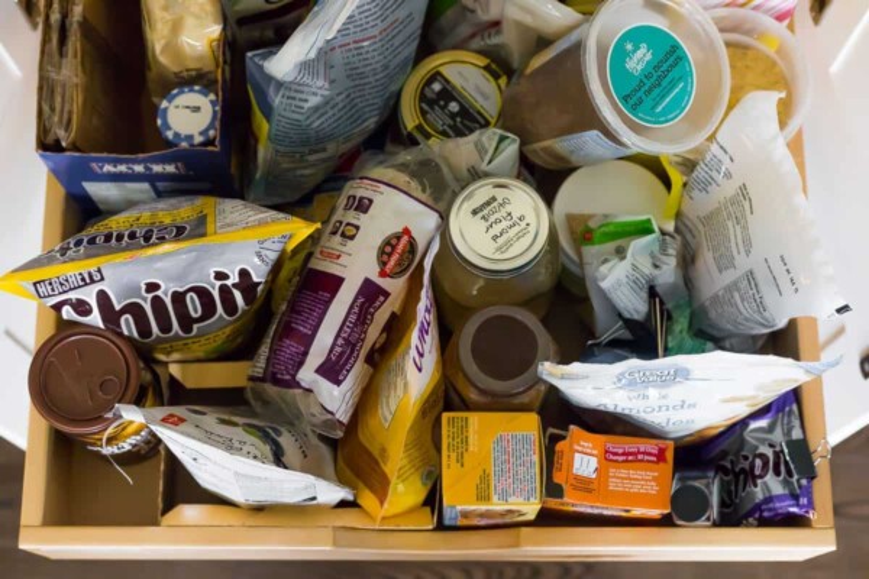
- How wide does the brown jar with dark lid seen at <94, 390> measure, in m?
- I'd put it at 0.073 m.
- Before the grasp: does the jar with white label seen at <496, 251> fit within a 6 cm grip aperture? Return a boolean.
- false
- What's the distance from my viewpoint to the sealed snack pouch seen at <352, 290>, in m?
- 0.957 m from the camera.
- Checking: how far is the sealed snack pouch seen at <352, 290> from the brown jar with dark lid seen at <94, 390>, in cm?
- Close to 18.3 cm.
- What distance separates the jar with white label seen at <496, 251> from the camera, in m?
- It's 0.935 m away.
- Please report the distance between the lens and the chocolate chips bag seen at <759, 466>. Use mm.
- Depth: 977 mm.
